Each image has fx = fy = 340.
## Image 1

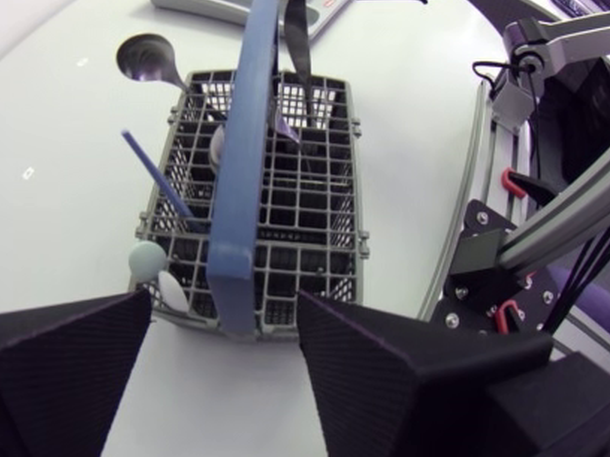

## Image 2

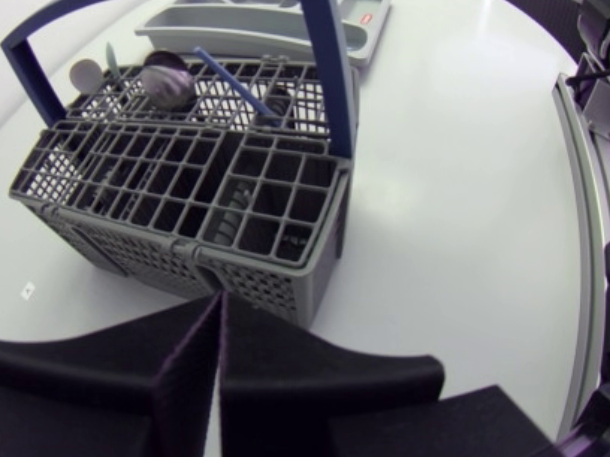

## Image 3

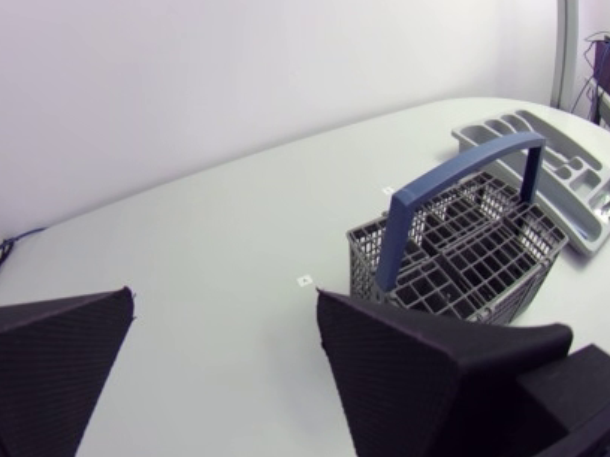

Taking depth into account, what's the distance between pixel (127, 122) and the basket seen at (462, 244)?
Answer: The direct distance between pixel (127, 122) and the basket seen at (462, 244) works out to 61.2 cm.
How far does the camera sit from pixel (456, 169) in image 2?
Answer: The distance between the lens and pixel (456, 169) in image 2 is 31.0 cm.
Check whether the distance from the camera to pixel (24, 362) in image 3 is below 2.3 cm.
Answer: no
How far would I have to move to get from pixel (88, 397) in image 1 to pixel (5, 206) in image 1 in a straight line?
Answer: A string stretched from pixel (88, 397) in image 1 to pixel (5, 206) in image 1 would measure 43.6 cm.
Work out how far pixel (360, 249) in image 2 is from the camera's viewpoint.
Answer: By my estimate, pixel (360, 249) in image 2 is 27.3 cm from the camera.
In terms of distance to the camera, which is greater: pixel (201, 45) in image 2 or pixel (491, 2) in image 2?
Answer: For pixel (201, 45) in image 2 versus pixel (491, 2) in image 2, the deeper object is pixel (491, 2) in image 2.
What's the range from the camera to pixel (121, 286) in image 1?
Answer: By my estimate, pixel (121, 286) in image 1 is 30.6 cm from the camera.
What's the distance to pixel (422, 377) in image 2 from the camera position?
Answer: Relative to the camera, pixel (422, 377) in image 2 sits at a depth of 4.2 cm.
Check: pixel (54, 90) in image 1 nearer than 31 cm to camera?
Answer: no
